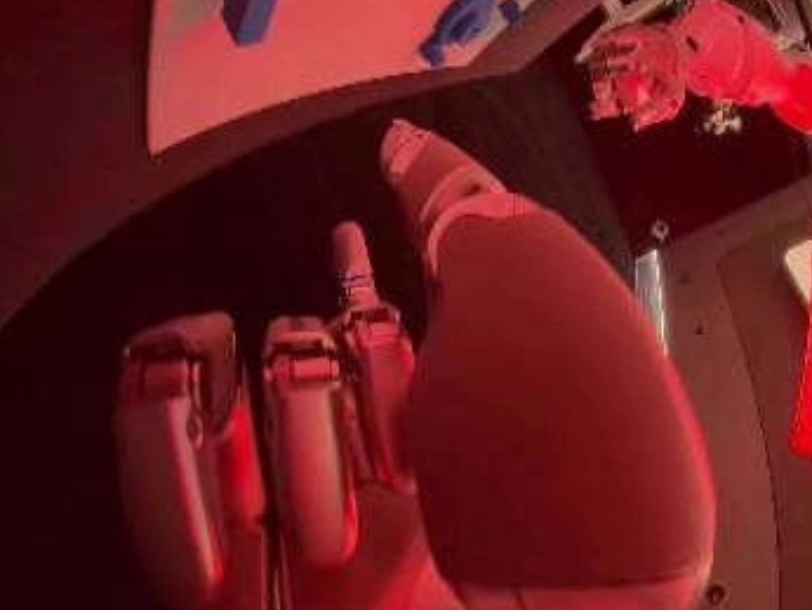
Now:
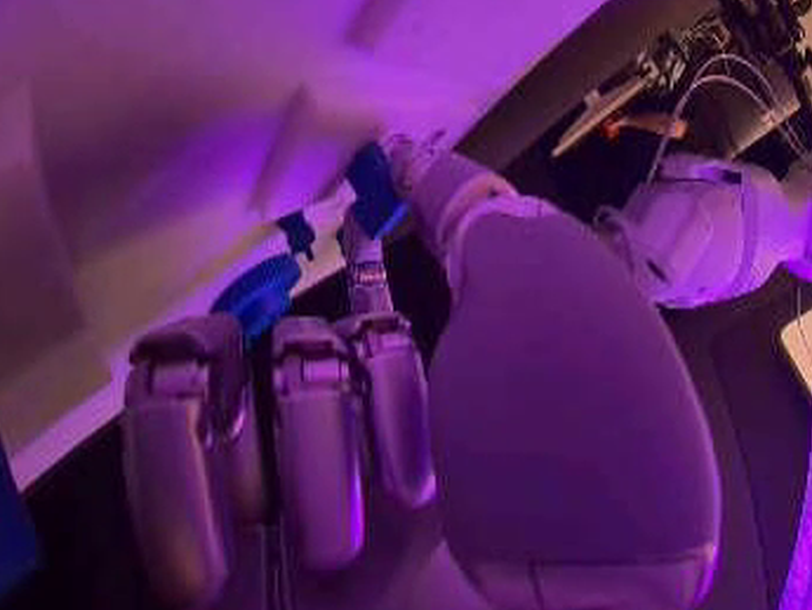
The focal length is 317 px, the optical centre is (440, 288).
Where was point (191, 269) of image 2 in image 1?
out of view
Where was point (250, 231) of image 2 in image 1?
out of view
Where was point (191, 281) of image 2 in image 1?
out of view
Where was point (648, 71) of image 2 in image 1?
out of view
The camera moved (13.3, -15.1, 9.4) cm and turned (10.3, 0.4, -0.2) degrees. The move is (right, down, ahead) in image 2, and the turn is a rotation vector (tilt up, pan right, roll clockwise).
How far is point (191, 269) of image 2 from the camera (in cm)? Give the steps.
In image 1: out of view, so can't triangulate
Estimated depth: about 10.4 cm
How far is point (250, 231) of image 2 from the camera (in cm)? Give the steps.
In image 1: out of view, so can't triangulate
Estimated depth: about 12.2 cm
